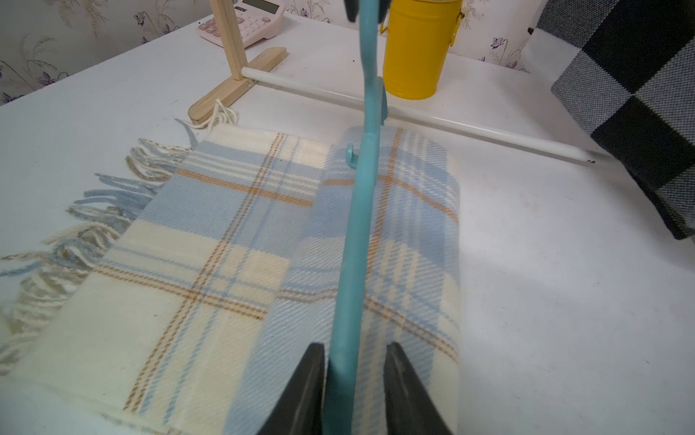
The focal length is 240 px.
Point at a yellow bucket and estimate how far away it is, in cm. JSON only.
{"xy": [423, 21], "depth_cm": 30.3}
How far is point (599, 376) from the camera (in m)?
0.174
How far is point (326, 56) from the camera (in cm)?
45.2
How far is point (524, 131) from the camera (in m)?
0.348
